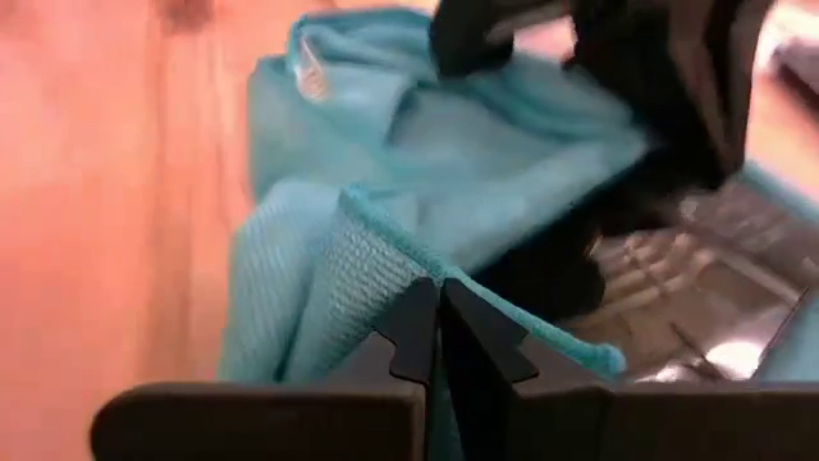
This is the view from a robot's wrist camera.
Prompt: State whether the white tag at <311, 82> appears left or right of the gripper.
Response: left

Prompt: In this picture, how far from the camera is the cloth at <416, 168>?
Response: around 17.5 cm

Prompt: tcp to the white tag at <311, 82> along the approach axis, how far
Response: around 11.5 cm

Prompt: For the cloth at <416, 168>, what's the left/right correction for the gripper?
Response: left 0.7 cm

Prompt: How much up-down offset separates the white tag at <311, 82> from the TCP's approach line in the tool frame?
Response: up 5.2 cm

